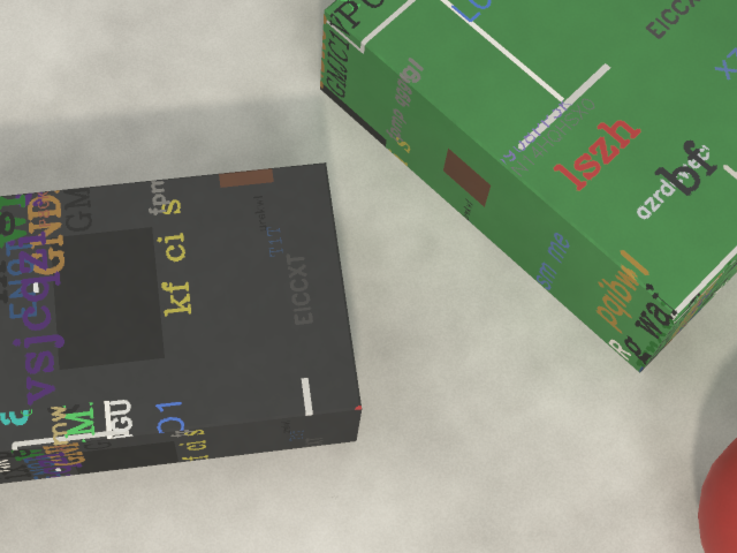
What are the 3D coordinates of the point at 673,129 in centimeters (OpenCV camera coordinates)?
(10.3, -5.0, 51.2)

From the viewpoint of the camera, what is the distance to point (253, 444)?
1.665ft

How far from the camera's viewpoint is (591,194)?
1.643ft

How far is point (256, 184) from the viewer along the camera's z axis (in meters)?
0.515

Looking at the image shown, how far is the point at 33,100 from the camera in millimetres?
566

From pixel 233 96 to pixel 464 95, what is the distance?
0.103 meters

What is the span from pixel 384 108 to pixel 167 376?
0.423 feet

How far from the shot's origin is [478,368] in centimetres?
53.6

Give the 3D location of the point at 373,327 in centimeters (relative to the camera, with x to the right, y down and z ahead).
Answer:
(0.2, 1.8, 53.9)

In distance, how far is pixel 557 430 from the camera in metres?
0.528

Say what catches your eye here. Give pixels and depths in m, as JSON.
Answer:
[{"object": "box", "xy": [97, 331], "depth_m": 0.492}]

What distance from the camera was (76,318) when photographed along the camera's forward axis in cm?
49.3

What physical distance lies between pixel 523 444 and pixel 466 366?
3.4 centimetres

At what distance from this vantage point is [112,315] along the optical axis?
494 millimetres

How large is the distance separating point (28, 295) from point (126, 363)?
0.133ft
